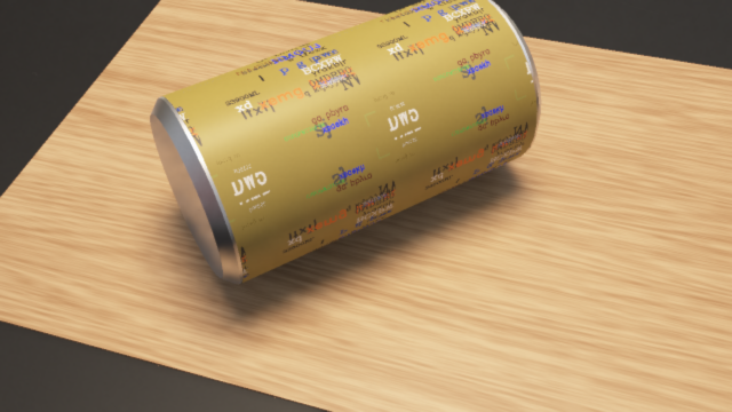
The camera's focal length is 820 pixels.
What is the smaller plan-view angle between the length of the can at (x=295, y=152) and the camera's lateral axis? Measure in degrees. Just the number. 30
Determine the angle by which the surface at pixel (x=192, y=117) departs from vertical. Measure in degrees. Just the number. 87
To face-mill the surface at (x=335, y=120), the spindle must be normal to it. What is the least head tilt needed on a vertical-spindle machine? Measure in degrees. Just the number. 36
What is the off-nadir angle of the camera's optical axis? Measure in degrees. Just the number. 42
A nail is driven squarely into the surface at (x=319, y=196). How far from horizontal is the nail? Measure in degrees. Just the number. 18
